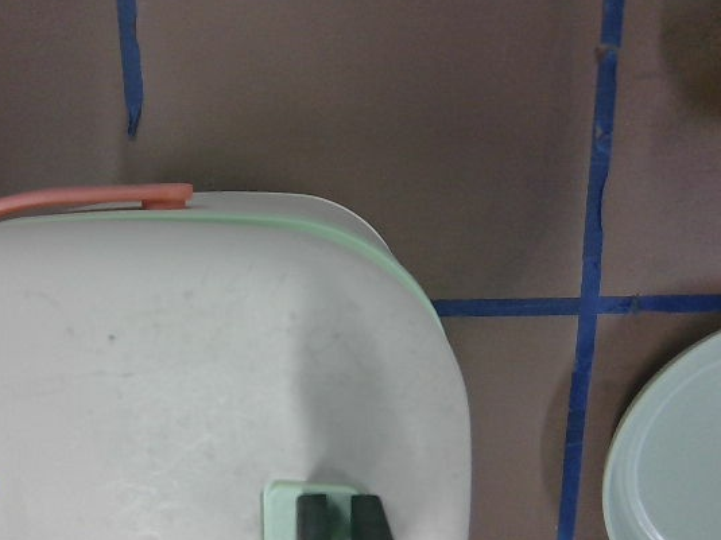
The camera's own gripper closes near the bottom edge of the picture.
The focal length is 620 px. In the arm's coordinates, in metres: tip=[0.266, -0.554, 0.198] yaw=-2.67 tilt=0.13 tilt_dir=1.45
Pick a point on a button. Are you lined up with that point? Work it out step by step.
Button: at (283, 502)
Spot straight below the gripper: (340, 340)
Error right in the image: about -0.015 m
Error up in the image: about 0.006 m, ignoring height (the point only appears below the landing spot because of the viewpoint)
Image right, in the arm's axes = (cos(yaw), sin(yaw)) = (cos(-2.67), sin(-2.67)) = (-0.891, -0.454)
Image up, in the arm's axes = (-sin(yaw), cos(yaw)) = (0.454, -0.891)
Move = error right * image right + error up * image up = -0.015 * (-0.891, -0.454) + 0.006 * (0.454, -0.891) = (0.016, 0.001) m
Goal = tip + move = (0.266, -0.554) + (0.016, 0.001) = (0.282, -0.553) m
Distance to move = sqrt(0.016^2 + 0.001^2) = 0.016 m
Lined up (within 0.02 m)? 0.016 < 0.02, so yes
